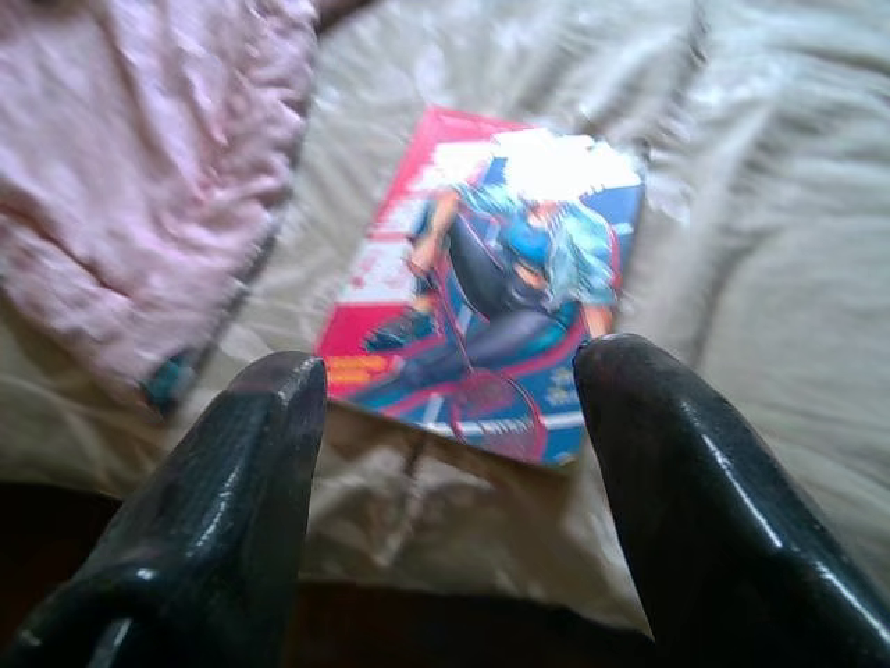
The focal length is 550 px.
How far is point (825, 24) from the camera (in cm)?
38.8
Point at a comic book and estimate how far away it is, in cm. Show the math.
Position in the image: (487, 274)
Edge pixels: (361, 249), (610, 312)
Size in pixels = sqrt((610 - 361)**2 + (312 - 249)**2) = 257 px
Physical size ~ 14.8 cm
Depth = focal length * physical size / size in pixels = 550 * 14.8 / 257 = 31.7 cm
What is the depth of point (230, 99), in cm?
36.1
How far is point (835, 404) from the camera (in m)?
0.280
